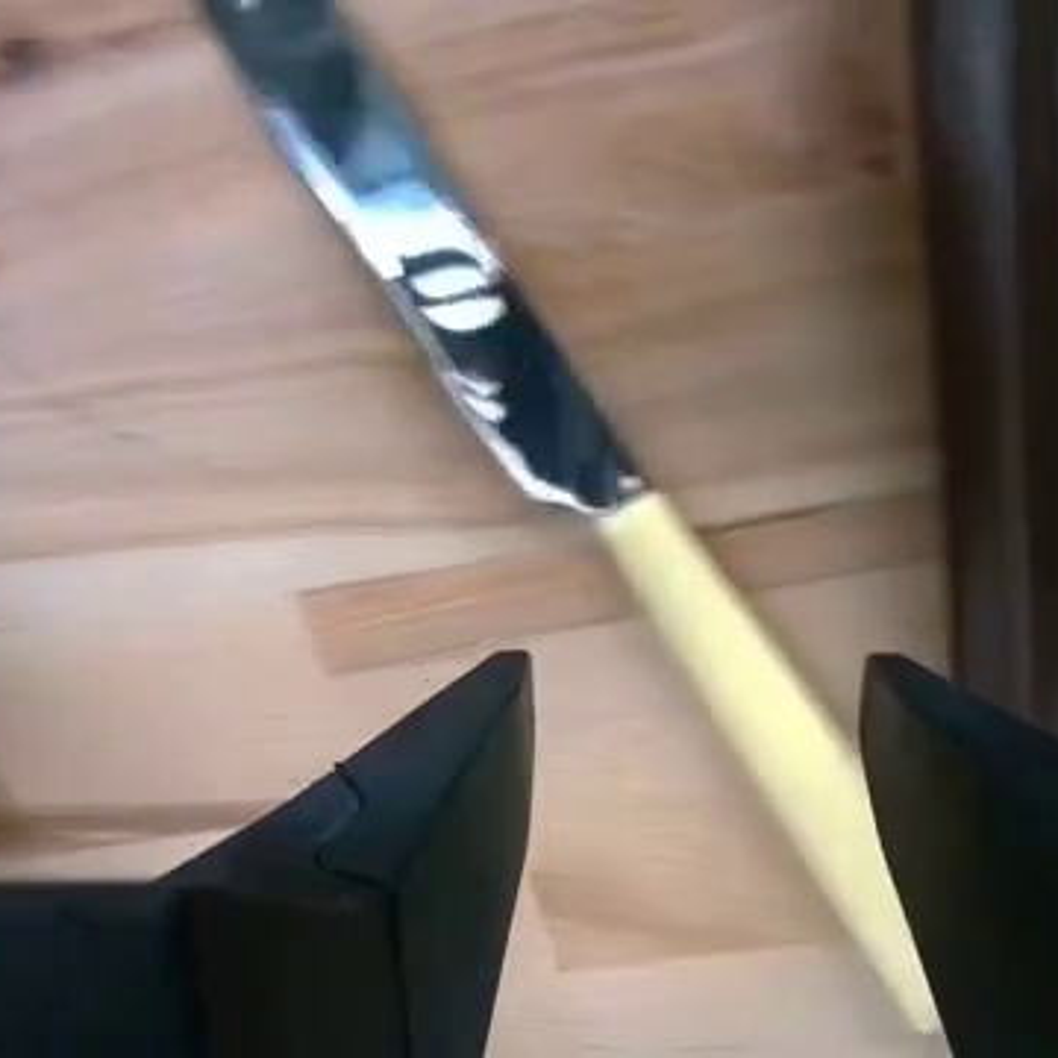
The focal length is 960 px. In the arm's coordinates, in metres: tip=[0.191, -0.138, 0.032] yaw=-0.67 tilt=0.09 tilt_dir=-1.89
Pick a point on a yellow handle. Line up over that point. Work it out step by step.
Yellow handle: at (783, 736)
Spot straight below the gripper: (686, 569)
Gap right in the picture: about 0.016 m
Gap up in the picture: about -0.030 m
Picture right, in the arm's axes = (cos(yaw), sin(yaw)) = (cos(-0.67), sin(-0.67)) = (0.784, -0.621)
Picture up, in the arm's axes = (-sin(yaw), cos(yaw)) = (0.621, 0.784)
Move = gap right * picture right + gap up * picture up = 0.016 * (0.784, -0.621) + (-0.030) * (0.621, 0.784) = (-0.006, -0.033) m
New position = tip + move = (0.191, -0.138) + (-0.006, -0.033) = (0.185, -0.171) m
Length of the move = sqrt((-0.006)^2 + (-0.033)^2) = 0.034 m
Lined up before moving (within 0.02 m)? 0.034 >= 0.02, so no
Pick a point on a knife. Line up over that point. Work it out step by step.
Knife: at (333, 107)
Spot straight below the gripper: (686, 569)
Gap right in the picture: about -0.045 m
Gap up in the picture: about 0.063 m
Picture right, in the arm's axes = (cos(yaw), sin(yaw)) = (cos(-0.67), sin(-0.67)) = (0.784, -0.621)
Picture up, in the arm's axes = (-sin(yaw), cos(yaw)) = (0.621, 0.784)
Move = gap right * picture right + gap up * picture up = -0.045 * (0.784, -0.621) + 0.063 * (0.621, 0.784) = (0.004, 0.077) m
New position = tip + move = (0.191, -0.138) + (0.004, 0.077) = (0.195, -0.061) m
Length of the move = sqrt(0.004^2 + 0.077^2) = 0.077 m
Lined up before moving (within 0.02 m)? 0.077 >= 0.02, so no
